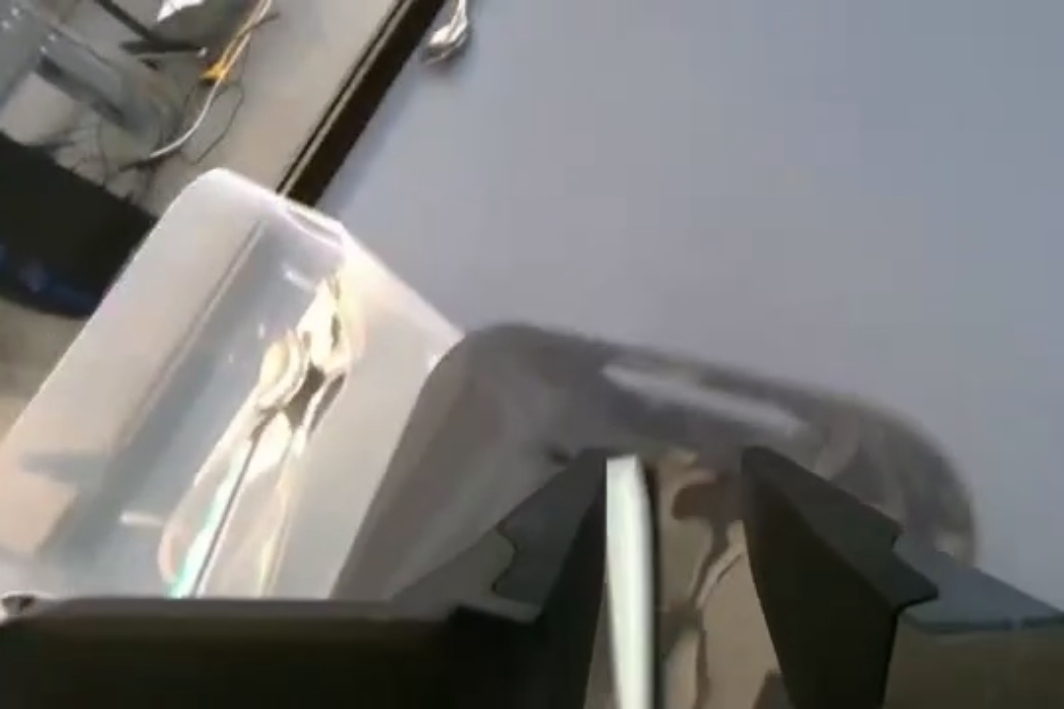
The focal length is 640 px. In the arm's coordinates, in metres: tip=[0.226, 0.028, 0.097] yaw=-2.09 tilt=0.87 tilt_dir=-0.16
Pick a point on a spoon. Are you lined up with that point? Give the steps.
Spoon: pixel (446, 40)
Going straight down, the gripper lands at: (778, 558)
Error right in the image ≈ -0.160 m
Error up in the image ≈ 0.306 m
Image right, in the arm's axes = (cos(yaw), sin(yaw)) = (cos(-2.09), sin(-2.09)) = (-0.496, -0.868)
Image up, in the arm's axes = (-sin(yaw), cos(yaw)) = (0.868, -0.496)
Move = error right × image right + error up × image up = -0.160 × (-0.496, -0.868) + 0.306 × (0.868, -0.496) = (0.345, -0.013) m
Goal = tip + move = (0.226, 0.028) + (0.345, -0.013) = (0.571, 0.015) m
Distance to move = √(0.345² + (-0.013)²) = 0.345 m
Lined up (within 0.02 m)? 0.345 ≥ 0.02, so no
